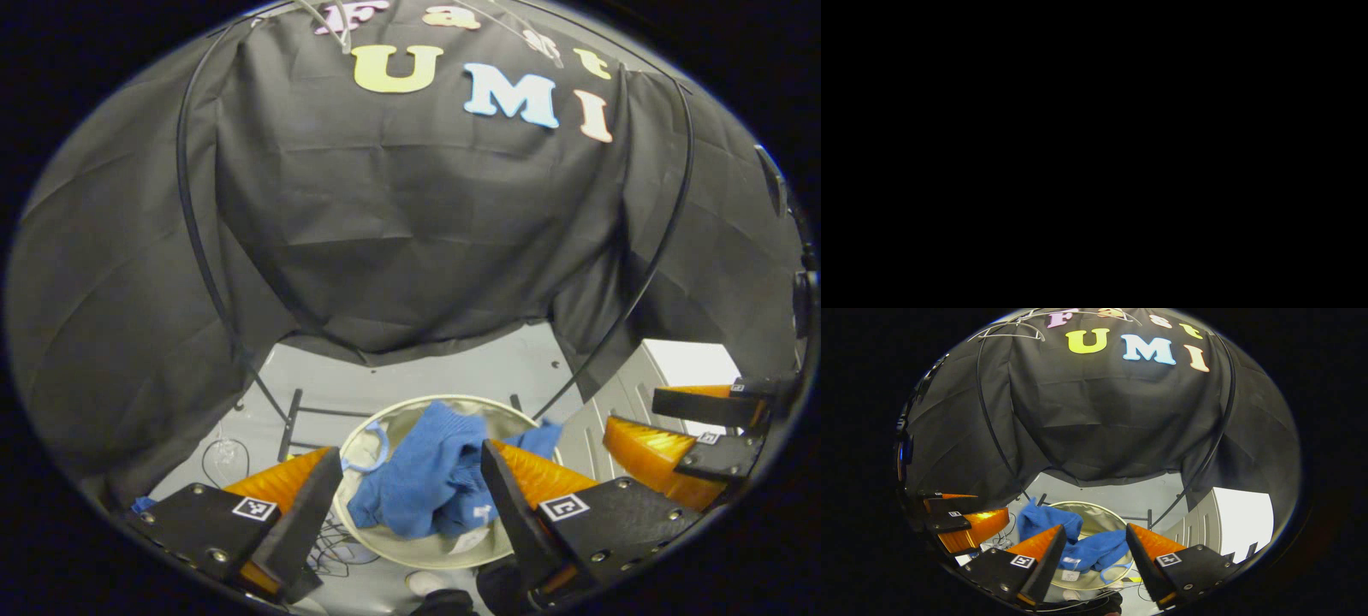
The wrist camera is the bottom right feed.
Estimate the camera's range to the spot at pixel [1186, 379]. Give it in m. 0.559 m
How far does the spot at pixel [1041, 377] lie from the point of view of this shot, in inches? 26.4 in
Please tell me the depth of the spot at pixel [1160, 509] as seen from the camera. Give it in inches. 35.1 in
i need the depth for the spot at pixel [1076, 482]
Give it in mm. 1158 mm
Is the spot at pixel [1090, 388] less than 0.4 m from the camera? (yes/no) no
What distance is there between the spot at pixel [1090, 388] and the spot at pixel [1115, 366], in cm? 22.8 cm
